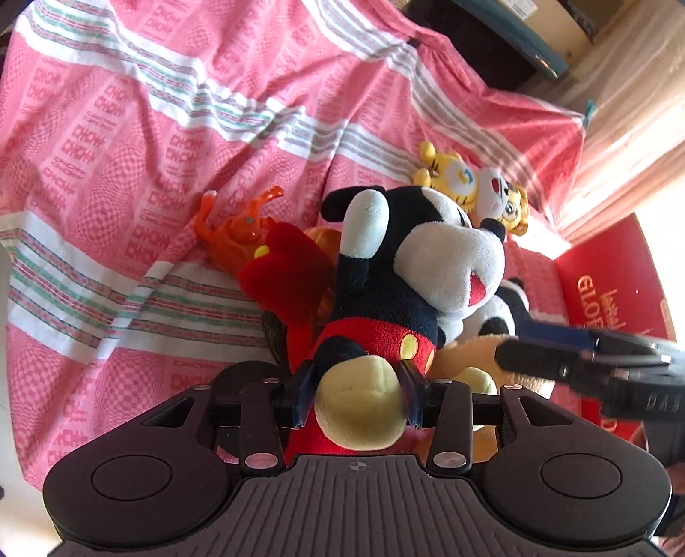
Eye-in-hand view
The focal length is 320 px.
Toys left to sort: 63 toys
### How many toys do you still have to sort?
I still have 63 toys to sort.

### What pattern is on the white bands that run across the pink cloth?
Thin coloured stripes

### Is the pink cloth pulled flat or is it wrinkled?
The pink cloth is wrinkled.

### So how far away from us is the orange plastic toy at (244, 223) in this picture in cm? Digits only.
24.4

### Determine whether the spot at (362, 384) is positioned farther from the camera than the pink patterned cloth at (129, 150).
no

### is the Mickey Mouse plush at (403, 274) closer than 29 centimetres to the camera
yes

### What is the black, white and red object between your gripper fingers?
A plush toy

